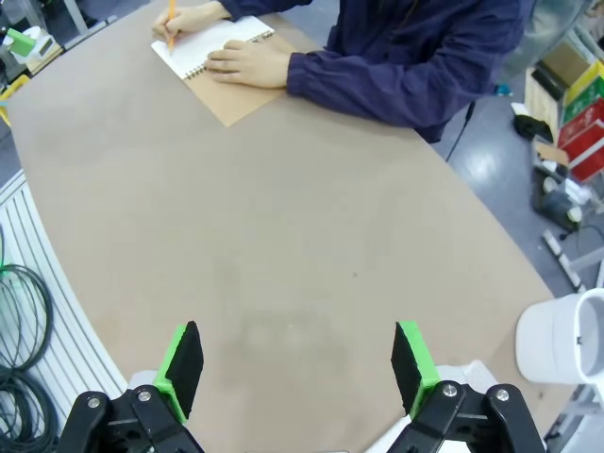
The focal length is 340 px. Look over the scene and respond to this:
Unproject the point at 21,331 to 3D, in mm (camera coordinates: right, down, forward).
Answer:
(-577, 201, 509)

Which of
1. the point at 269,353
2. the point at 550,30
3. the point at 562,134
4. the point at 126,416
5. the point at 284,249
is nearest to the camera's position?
the point at 126,416

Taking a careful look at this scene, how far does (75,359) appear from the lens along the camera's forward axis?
51.2cm

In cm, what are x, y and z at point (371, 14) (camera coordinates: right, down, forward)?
(13.6, -43.9, 58.3)

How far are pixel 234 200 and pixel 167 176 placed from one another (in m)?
0.113

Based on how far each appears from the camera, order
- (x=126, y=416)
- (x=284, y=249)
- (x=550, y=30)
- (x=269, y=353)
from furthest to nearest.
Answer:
(x=550, y=30) → (x=284, y=249) → (x=269, y=353) → (x=126, y=416)

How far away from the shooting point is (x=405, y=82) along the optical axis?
48.6 centimetres

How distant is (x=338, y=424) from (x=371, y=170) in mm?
373

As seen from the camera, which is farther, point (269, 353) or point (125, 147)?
point (125, 147)

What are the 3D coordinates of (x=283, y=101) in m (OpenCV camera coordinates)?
(-0.033, -0.221, 0.547)

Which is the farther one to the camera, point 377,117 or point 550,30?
point 550,30

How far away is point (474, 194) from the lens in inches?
20.72

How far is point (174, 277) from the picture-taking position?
44.3 centimetres

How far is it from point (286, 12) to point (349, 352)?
203.5cm

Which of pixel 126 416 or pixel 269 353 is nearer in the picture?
pixel 126 416

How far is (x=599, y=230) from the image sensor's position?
1.528 m

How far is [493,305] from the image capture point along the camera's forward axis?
471 millimetres

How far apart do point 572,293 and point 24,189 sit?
226.1 cm

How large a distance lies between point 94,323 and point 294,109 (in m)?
0.455

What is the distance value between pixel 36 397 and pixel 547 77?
9.699ft

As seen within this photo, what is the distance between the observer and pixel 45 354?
0.507m

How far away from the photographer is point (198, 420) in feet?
1.275

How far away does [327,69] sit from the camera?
1.646 feet
